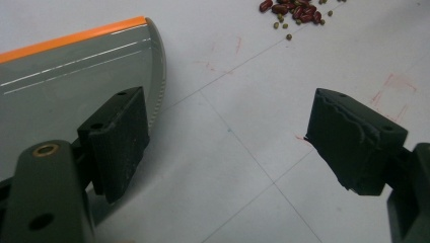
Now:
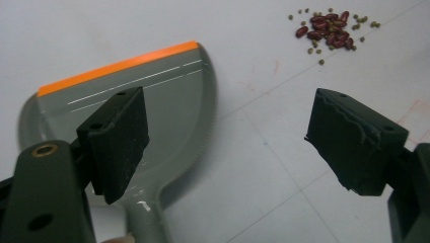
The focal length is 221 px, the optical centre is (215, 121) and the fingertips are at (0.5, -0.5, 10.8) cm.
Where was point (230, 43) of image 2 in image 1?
[185, 18]
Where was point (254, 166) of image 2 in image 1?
[216, 158]
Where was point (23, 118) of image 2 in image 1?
out of view
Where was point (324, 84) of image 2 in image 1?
[293, 60]
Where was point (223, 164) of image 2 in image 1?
[178, 158]
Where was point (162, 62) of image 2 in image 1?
[106, 39]
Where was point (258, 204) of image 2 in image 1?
[223, 203]
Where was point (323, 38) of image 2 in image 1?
[288, 13]
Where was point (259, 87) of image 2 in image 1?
[219, 66]
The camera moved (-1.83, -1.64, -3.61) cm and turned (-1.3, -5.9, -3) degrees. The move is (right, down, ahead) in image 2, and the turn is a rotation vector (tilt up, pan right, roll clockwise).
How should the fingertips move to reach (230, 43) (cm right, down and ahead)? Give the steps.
Same point in image 1: (185, 18)
Lens distortion: small
Corrected for the turn = (185, 18) rotated by (1.3, 5.9, 3) degrees = (213, 12)
Shift in y = 12 - 43 = -31 px
Pixels from centre = 12 - 121 = -109 px
Depth = (focal length * move down - pixels from centre * move ahead) / shift = (221 * (-1.64) - (-109) * (-3.61)) / (-31) = (-362.44 - 393.49) / (-31) = -755.93 / (-31) = 24.4 cm
Right of the camera = (x - centre x) * depth / focal length = (230 - 215) * 24.4 / 221 = 1.7 cm
Down from the camera = (y - centre y) * depth / focal length = (43 - 121) * 24.4 / 221 = -8.6 cm
Offset = (right, down, depth) - fingertips = (1.7, -8.6, 24.4) - (0.5, -0.5, 10.8) = (1.2, -8.1, 13.6) cm
Would the fingertips close on that exact spot? no
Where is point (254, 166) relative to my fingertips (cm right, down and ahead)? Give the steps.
Same point in image 1: (216, 158)
Lens distortion: small
Corrected for the turn = (216, 158) rotated by (1.3, 5.9, 3) degrees = (237, 154)
Shift in x = 237 - 254 = -17 px
Pixels from centre = 237 - 215 = 22 px
Depth = (focal length * move right - pixels from centre * move ahead) / shift = (221 * (-1.83) - 22 * (-3.61)) / (-17) = (-404.43 - (-79.42)) / (-17) = -325.01 / (-17) = 19.1 cm
Right of the camera = (x - centre x) * depth / focal length = (254 - 215) * 19.1 / 221 = 3.4 cm
Down from the camera = (y - centre y) * depth / focal length = (166 - 121) * 19.1 / 221 = 3.9 cm
Offset = (right, down, depth) - fingertips = (3.4, 3.9, 19.1) - (0.5, -0.5, 10.8) = (2.9, 4.4, 8.3) cm
Would the fingertips close on that exact spot? no
